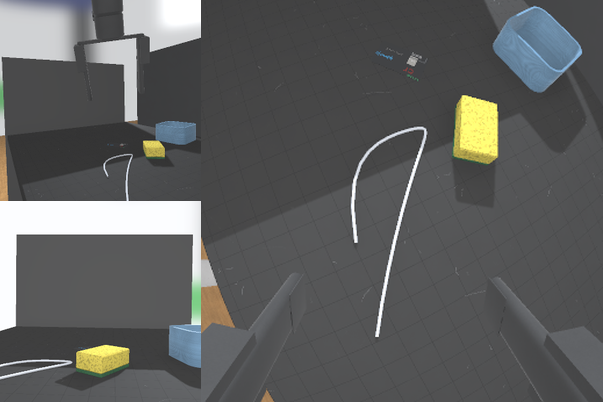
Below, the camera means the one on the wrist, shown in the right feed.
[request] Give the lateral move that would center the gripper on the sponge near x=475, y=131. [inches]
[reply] Right: 4.8 in.
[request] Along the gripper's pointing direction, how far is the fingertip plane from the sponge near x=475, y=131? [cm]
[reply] 24.7 cm.
